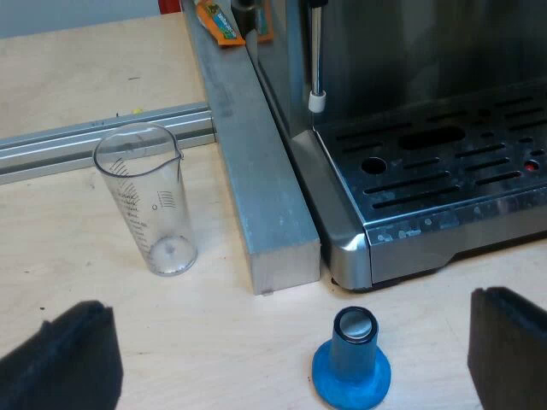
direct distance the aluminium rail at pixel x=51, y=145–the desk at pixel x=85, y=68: 170mm.
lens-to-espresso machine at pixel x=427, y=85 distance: 431mm.
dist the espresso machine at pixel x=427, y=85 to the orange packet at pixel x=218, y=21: 236mm.
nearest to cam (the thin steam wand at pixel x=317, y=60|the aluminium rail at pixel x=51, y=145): The thin steam wand.
